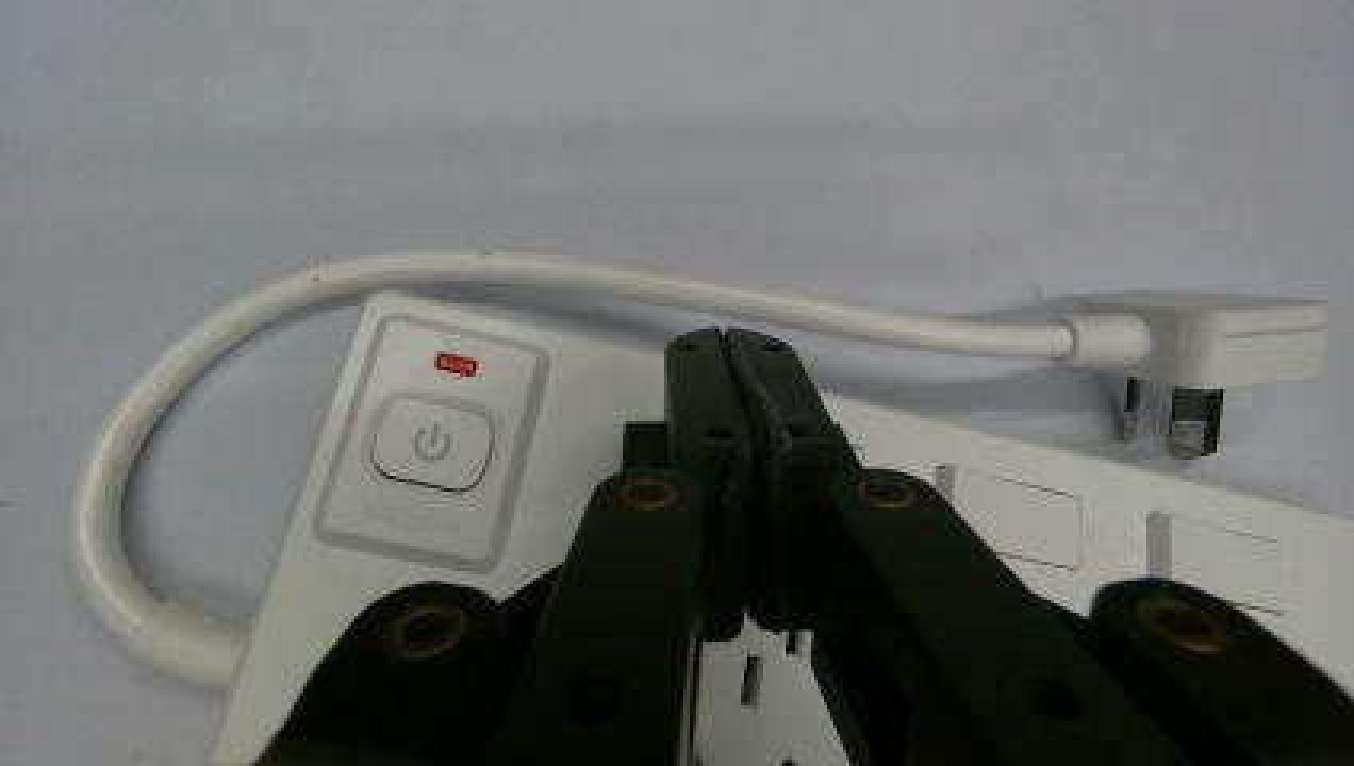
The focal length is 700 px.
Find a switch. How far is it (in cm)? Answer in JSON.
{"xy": [1023, 518], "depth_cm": 12.6}
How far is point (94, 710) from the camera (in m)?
0.115
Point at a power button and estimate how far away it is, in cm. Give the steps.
Location: (435, 438)
Opposite edges: (379, 432), (489, 456)
Size in pixels = √((489 - 379)² + (456 - 432)²) = 113 px
True size ≈ 1.7 cm
Distance from the camera = focal length × true size / size in pixels = 700 × 1.7 / 113 = 10.5 cm
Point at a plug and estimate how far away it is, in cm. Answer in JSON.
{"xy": [1227, 343], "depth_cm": 13.4}
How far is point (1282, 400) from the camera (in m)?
0.175
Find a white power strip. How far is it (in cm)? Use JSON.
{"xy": [518, 387], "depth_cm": 11.6}
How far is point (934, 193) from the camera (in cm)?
17.3
